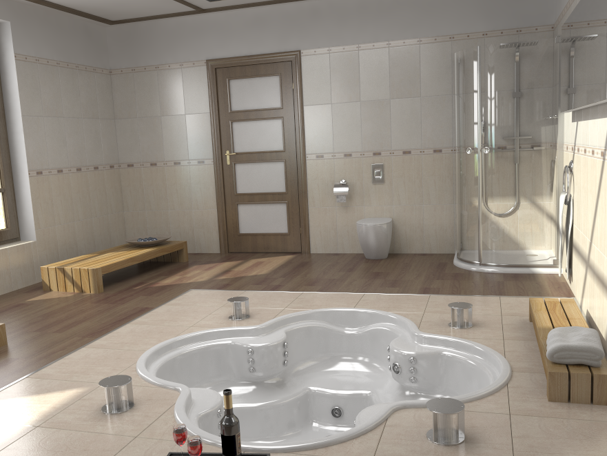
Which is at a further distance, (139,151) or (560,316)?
(139,151)

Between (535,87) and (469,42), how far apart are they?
3.75 ft

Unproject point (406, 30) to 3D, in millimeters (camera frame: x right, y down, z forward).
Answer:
(1004, -1934, 6032)

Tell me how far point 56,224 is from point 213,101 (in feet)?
6.86

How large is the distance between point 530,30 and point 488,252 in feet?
7.01

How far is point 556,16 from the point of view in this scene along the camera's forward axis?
5494 mm

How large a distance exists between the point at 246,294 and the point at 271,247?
189 centimetres

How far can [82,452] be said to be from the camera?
2.43 meters

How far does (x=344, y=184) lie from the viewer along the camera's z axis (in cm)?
641

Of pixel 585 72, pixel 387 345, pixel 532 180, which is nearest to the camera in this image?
pixel 585 72

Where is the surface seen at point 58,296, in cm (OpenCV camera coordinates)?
(-209, 59, 518)

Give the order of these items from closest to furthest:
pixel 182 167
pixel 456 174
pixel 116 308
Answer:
1. pixel 116 308
2. pixel 456 174
3. pixel 182 167

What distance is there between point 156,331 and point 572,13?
11.0 ft

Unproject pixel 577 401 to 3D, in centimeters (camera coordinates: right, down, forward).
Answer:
(119, 75, 266)

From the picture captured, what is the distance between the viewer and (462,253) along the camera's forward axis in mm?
5553

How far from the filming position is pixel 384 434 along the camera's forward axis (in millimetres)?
2463

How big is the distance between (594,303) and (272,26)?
14.1ft

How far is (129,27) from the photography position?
270 inches

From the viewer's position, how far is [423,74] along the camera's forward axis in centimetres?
604

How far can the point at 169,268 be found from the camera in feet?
20.3

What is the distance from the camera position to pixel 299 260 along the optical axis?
6.27 m

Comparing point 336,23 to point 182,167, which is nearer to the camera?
point 336,23

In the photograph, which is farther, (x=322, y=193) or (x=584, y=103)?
(x=322, y=193)
